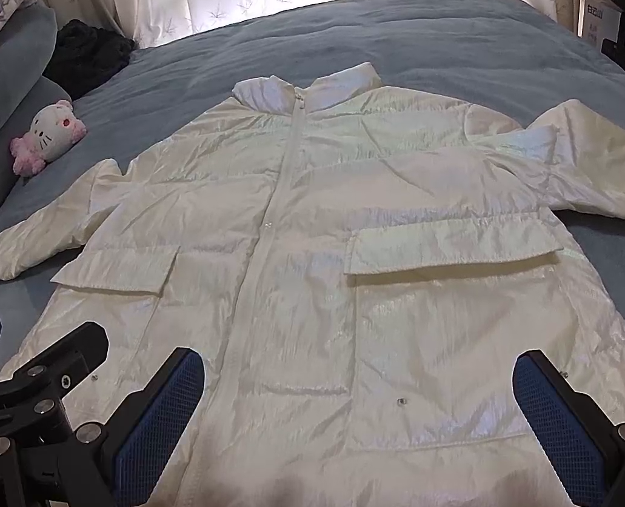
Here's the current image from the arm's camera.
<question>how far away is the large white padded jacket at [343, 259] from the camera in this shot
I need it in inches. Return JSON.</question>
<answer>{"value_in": 14.6}</answer>
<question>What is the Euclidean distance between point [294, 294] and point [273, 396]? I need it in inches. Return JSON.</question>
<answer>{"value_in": 4.1}</answer>
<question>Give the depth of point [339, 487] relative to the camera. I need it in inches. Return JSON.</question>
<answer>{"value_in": 8.8}</answer>
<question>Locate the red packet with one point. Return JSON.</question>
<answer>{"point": null}</answer>
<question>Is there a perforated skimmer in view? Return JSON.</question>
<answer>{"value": false}</answer>
